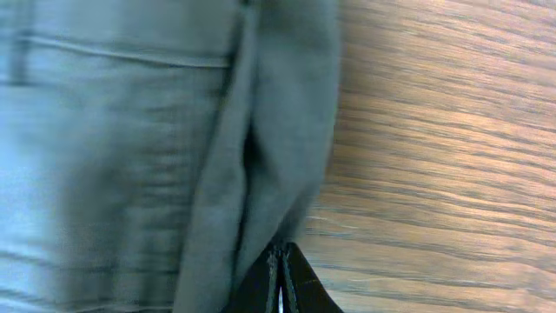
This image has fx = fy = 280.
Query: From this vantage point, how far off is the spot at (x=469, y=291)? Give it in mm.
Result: approx. 123 millimeters
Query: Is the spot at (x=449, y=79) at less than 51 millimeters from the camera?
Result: nope
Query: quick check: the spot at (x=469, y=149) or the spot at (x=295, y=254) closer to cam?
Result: the spot at (x=295, y=254)
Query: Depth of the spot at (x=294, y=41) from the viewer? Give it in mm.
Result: approx. 102 millimeters
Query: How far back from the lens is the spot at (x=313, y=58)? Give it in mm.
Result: approx. 103 millimeters
